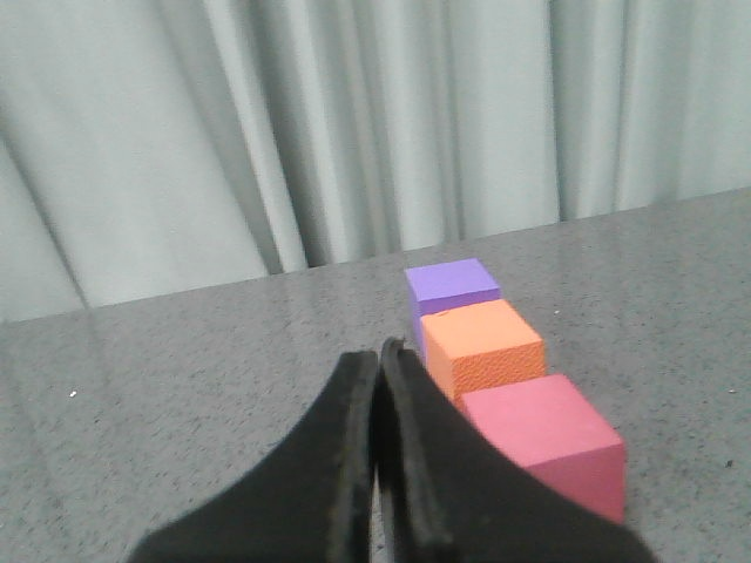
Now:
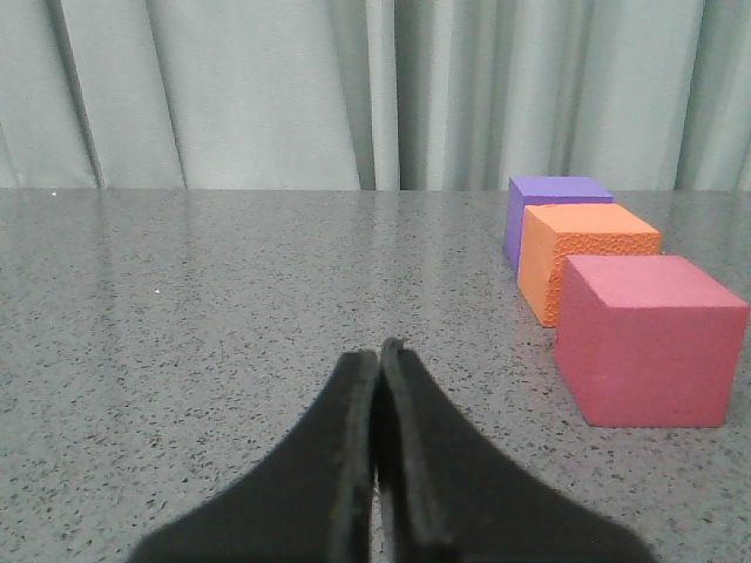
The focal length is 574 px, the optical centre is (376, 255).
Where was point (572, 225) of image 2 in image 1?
[465, 343]
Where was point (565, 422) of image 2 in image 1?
out of view
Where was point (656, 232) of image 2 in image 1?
[539, 340]
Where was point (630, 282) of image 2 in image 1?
[520, 427]
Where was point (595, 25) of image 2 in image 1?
[461, 83]
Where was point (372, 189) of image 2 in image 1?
[279, 272]
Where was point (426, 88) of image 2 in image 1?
[313, 166]
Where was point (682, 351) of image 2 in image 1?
[573, 491]
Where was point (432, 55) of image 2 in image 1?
[313, 136]
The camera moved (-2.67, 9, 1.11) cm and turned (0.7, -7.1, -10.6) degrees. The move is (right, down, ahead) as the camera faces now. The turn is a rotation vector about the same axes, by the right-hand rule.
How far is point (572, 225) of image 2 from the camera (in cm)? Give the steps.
Same point in image 1: (465, 343)
Lens distortion: small
With the camera's turn undone = (465, 343) rotated by (-0.7, 7.1, 10.6) degrees = (520, 374)
Disparity in y = 374 - 225 = 149 px
Pixels from centre = 374 - 255 = 119 px
Depth = (focal length * move down - pixels from centre * move ahead) / disparity = (574 * 9 - 119 * 1.11) / 149 = (5166 - 132.09) / 149 = 5033.91 / 149 = 33.8 cm
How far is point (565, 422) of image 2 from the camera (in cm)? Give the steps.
Same point in image 1: out of view, so can't triangulate
Estimated depth ~ 26.0 cm
